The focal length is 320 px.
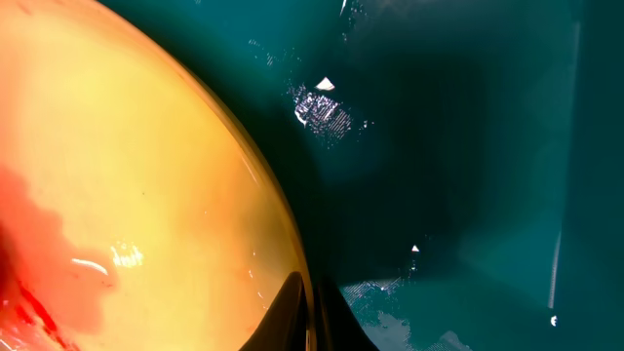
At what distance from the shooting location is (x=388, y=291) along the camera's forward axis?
98 millimetres

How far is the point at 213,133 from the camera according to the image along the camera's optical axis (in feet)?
0.292

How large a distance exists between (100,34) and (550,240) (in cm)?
13.5

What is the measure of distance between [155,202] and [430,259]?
8.6 cm

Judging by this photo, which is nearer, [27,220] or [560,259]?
[560,259]

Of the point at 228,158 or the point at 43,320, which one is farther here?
the point at 43,320

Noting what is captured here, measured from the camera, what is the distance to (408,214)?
3.50 inches

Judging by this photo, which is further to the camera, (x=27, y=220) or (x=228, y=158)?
(x=27, y=220)

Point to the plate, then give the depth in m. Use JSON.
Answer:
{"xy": [127, 175], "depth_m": 0.099}

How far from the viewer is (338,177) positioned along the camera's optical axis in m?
0.090

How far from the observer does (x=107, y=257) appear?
4.41 inches

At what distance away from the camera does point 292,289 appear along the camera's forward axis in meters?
0.080

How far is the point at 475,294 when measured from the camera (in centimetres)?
9.2

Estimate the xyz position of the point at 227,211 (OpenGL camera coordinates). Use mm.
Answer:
(-24, -11, -95)

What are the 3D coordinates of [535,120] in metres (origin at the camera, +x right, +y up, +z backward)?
(0.054, 0.013, -0.075)

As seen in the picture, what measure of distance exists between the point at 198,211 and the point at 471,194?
78 mm

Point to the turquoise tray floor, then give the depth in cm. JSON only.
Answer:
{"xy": [458, 146], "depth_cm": 8.0}

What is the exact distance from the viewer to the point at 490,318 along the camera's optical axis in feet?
0.307

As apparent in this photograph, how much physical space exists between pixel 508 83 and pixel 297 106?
0.051 meters
